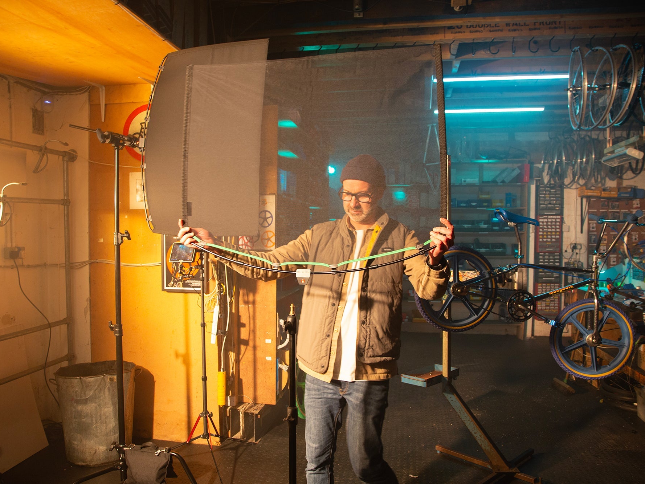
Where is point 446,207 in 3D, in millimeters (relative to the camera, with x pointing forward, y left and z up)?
(1269, -396, 109)

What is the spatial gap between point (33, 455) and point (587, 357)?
5004 mm

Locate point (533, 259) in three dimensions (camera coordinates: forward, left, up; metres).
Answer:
(6.06, -3.22, -0.27)

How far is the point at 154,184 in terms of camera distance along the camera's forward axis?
5.14 ft

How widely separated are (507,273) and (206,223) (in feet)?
7.85

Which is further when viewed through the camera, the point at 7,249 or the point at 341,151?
the point at 7,249

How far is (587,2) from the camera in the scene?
2873 mm

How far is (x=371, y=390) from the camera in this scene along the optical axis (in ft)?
5.29

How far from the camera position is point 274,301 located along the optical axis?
2.91 m

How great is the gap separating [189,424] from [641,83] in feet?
14.5

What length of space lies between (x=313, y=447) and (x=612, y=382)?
11.7 ft

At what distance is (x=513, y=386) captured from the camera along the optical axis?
4068 millimetres

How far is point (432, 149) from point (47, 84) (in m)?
3.11

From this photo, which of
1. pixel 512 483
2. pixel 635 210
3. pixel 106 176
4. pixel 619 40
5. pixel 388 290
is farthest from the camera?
pixel 635 210

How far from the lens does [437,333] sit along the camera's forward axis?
622 centimetres

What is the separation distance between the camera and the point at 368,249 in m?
1.38

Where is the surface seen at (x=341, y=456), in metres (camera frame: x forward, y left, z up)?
(2.75, -0.13, -1.49)

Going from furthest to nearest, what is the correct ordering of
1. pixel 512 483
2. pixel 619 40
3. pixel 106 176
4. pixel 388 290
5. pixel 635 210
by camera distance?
pixel 635 210 > pixel 619 40 > pixel 106 176 > pixel 512 483 > pixel 388 290

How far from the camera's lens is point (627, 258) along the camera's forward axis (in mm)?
5412

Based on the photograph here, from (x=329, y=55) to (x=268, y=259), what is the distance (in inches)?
28.9

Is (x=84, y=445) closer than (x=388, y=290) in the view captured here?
No

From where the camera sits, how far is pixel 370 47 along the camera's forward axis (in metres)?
3.27

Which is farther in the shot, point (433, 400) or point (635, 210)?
point (635, 210)
